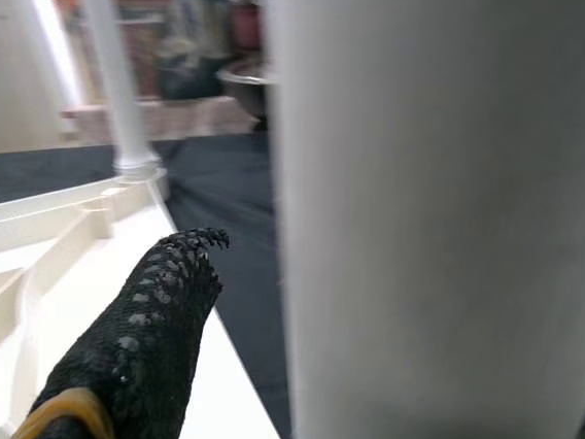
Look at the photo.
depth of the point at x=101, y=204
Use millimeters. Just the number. 418
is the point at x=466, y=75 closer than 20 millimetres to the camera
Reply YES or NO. NO.
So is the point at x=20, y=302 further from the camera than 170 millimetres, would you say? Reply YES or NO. YES.
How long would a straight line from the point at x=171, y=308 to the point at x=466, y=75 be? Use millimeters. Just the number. 57
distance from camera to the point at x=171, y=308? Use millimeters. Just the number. 71
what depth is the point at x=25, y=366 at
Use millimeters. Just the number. 249
